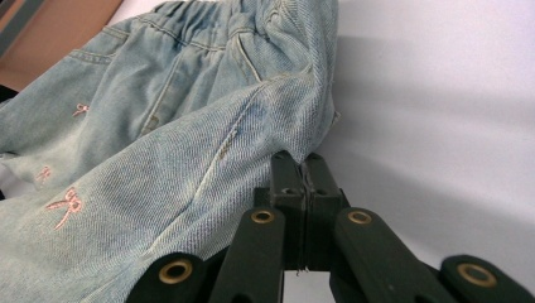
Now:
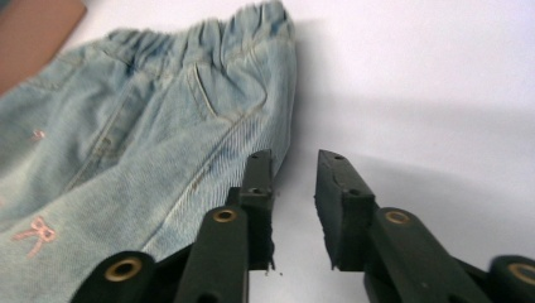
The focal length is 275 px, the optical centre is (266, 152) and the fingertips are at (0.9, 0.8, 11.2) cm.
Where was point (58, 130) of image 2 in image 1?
[108, 106]
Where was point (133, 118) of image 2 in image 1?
[180, 95]
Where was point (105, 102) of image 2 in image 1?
[154, 79]
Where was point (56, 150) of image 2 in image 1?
[108, 127]
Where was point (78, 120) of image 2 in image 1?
[129, 97]
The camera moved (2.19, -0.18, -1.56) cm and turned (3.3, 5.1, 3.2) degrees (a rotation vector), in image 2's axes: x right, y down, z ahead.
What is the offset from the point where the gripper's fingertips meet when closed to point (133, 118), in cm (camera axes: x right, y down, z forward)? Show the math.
Match in image 1: (180, 95)
Lens distortion: small, but the parallax is too slight for a reliable depth
Depth ≈ 22.4 cm
Right of the camera ≈ -11.0 cm
Down from the camera ≈ -2.8 cm
Offset = (right, down, depth) - fingertips = (-11.0, -2.8, 22.4) - (0.9, 0.8, 11.2) = (-11.9, -3.6, 11.2) cm
If I closed now, would that point be between the fingertips? no
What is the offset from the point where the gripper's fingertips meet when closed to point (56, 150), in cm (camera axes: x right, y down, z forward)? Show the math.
Match in image 1: (108, 127)
Lens distortion: small, but the parallax is too slight for a reliable depth
Depth ≈ 22.3 cm
Right of the camera ≈ -17.3 cm
Down from the camera ≈ -0.1 cm
Offset = (right, down, depth) - fingertips = (-17.3, -0.1, 22.3) - (0.9, 0.8, 11.2) = (-18.2, -0.9, 11.1) cm
If I closed now, would that point be between the fingertips? no
